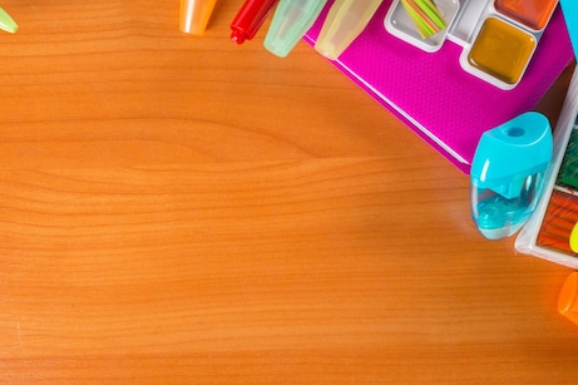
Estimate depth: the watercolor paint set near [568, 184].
Estimated at 22.7 inches.
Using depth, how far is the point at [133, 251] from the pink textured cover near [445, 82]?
About 6.8 inches.
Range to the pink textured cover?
Roughly 23.4 inches.
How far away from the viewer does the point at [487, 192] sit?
Estimated at 22.7 inches.
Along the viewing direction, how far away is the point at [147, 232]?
That's 23.1 inches.
